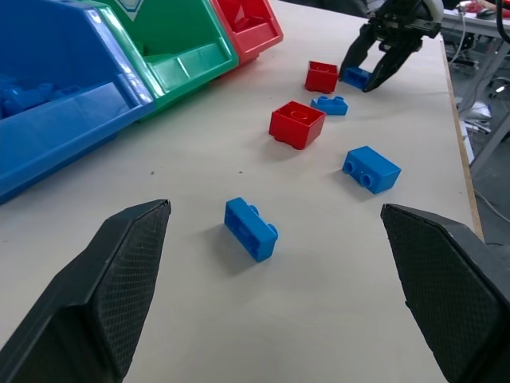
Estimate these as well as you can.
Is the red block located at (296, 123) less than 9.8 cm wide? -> Yes
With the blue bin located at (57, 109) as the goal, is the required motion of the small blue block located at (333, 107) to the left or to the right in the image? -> Left
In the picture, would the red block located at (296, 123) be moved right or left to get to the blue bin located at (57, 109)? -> Left
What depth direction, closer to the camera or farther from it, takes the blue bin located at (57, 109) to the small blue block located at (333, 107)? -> Farther
